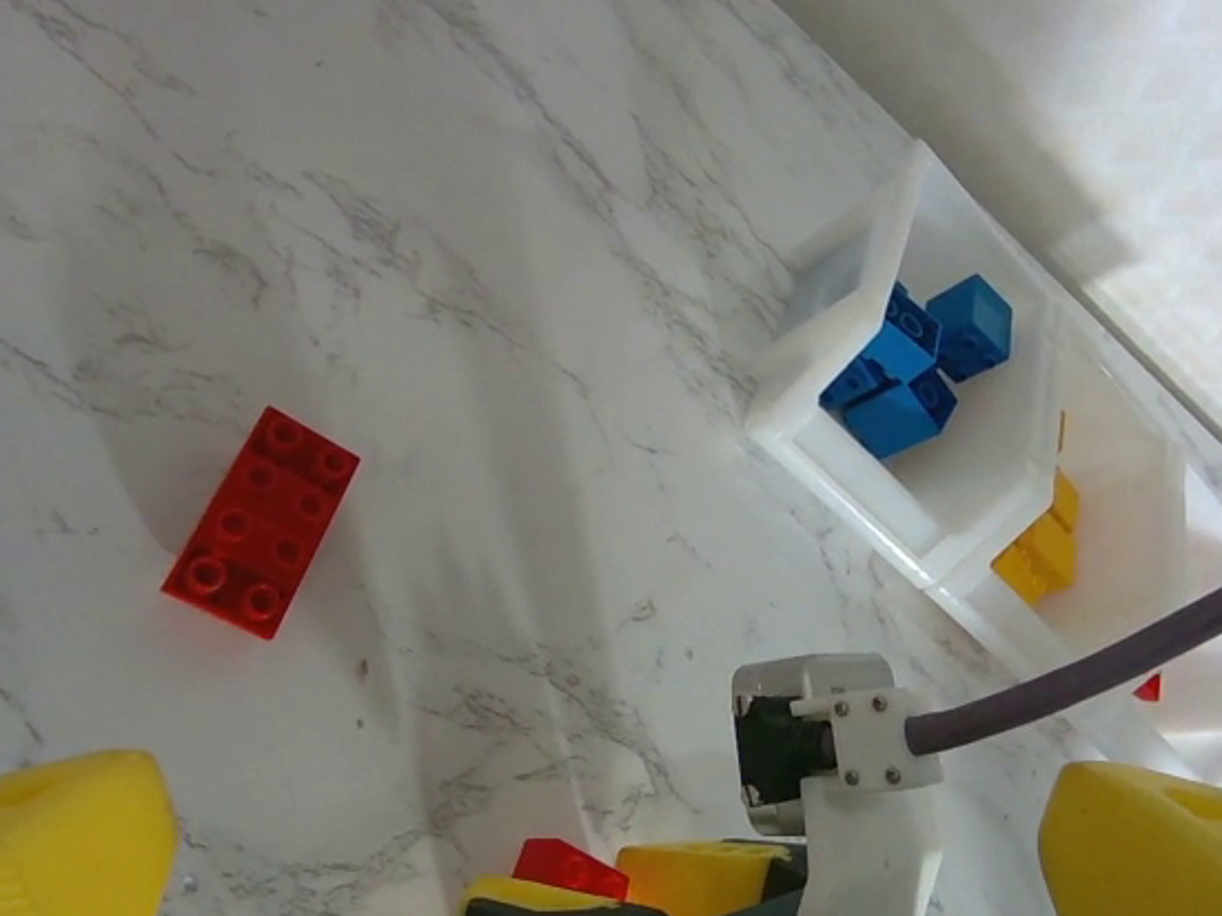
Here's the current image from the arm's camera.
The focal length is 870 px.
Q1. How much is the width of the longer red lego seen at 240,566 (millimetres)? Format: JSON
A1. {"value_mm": 30}

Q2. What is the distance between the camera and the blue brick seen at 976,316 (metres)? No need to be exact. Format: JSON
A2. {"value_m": 0.43}

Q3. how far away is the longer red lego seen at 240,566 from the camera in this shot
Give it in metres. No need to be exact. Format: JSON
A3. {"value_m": 0.24}

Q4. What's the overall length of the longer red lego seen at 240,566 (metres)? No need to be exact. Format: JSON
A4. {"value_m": 0.06}

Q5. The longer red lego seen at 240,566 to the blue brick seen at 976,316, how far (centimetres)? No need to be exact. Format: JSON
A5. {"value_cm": 37}

